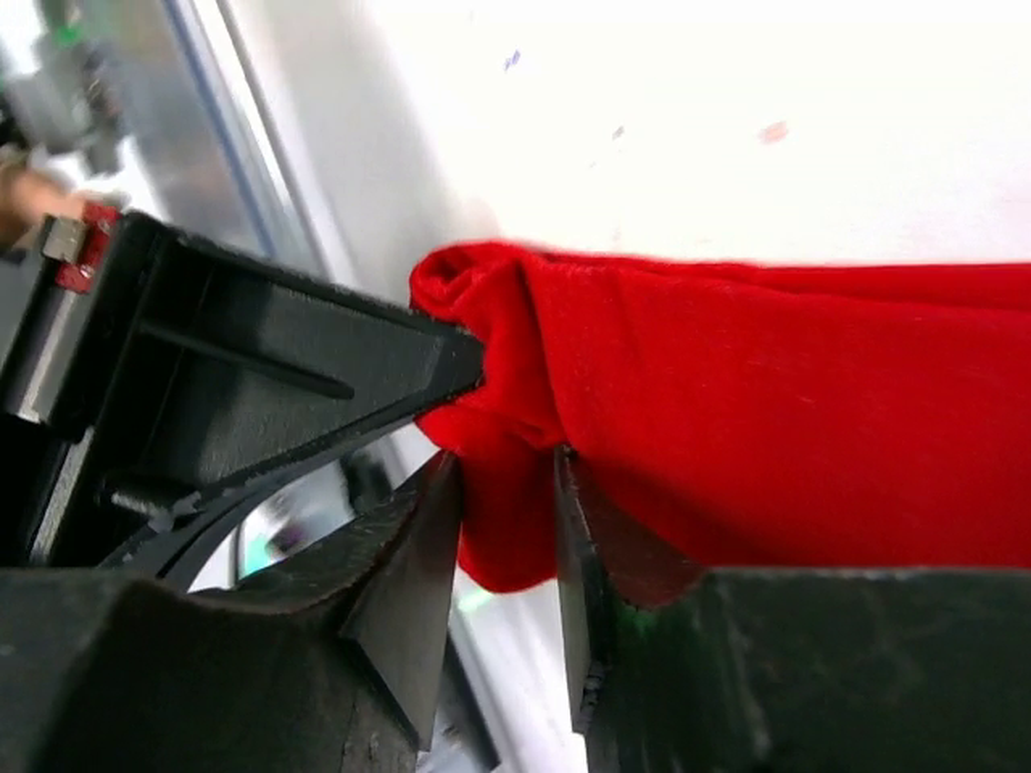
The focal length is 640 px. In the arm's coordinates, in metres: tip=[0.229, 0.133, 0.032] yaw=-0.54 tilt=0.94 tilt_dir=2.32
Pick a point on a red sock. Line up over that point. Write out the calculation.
Red sock: pixel (793, 417)
Going straight down, the gripper lands at: (505, 461)
Error right in the image ≈ 0.054 m
Error up in the image ≈ 0.040 m
Image right, in the arm's axes = (cos(yaw), sin(yaw)) = (cos(-0.54), sin(-0.54)) = (0.858, -0.514)
Image up, in the arm's axes = (-sin(yaw), cos(yaw)) = (0.514, 0.858)
Move = error right × image right + error up × image up = 0.054 × (0.858, -0.514) + 0.040 × (0.514, 0.858) = (0.067, 0.007) m
Target = tip + move = (0.229, 0.133) + (0.067, 0.007) = (0.296, 0.140) m
Distance to move = √(0.067² + 0.007²) = 0.067 m
Already lined up (within 0.02 m)? 0.067 ≥ 0.02, so no
